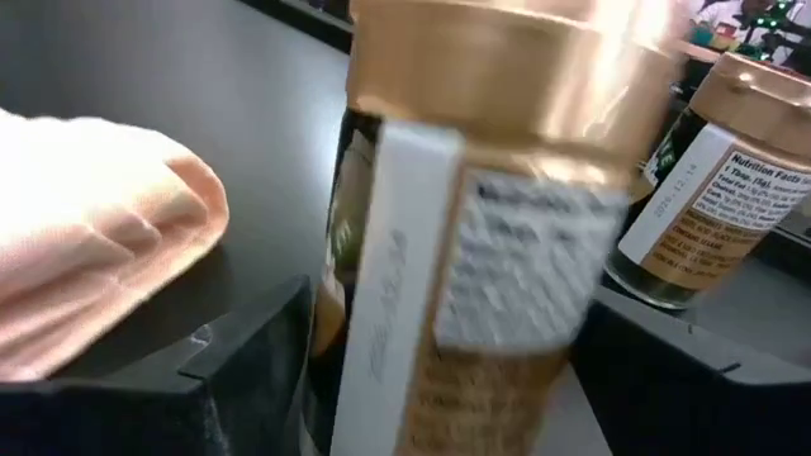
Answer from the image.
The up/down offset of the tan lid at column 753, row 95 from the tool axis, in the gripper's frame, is 5 cm up.
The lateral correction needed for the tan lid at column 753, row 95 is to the right.
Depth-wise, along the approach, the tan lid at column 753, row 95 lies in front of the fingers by 7 cm.
